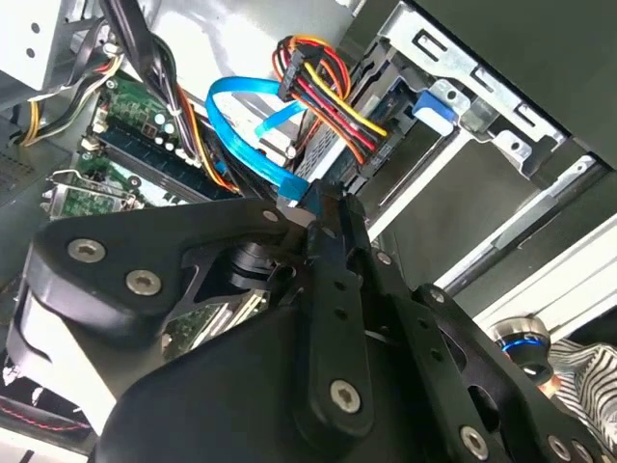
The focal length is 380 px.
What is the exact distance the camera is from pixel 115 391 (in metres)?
0.06

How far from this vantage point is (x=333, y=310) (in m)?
0.08

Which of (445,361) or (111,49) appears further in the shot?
(111,49)

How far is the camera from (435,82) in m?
0.14

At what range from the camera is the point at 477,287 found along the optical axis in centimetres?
18.0

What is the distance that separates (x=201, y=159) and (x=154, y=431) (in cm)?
23.3

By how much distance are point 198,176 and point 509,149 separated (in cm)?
23.6

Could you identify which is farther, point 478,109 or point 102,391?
point 478,109

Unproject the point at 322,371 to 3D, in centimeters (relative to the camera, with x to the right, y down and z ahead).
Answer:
(0.3, 2.4, 6.5)

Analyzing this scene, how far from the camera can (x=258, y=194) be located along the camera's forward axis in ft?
0.87

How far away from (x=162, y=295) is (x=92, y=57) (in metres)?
0.24

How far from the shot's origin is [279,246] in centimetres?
11.1

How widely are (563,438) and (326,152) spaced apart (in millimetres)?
136

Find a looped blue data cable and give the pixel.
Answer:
(225, 132)

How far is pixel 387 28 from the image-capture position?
0.13 meters

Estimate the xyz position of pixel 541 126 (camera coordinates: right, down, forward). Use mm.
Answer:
(87, -38, 140)

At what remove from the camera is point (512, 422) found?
0.09 meters

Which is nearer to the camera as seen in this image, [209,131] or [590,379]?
[209,131]
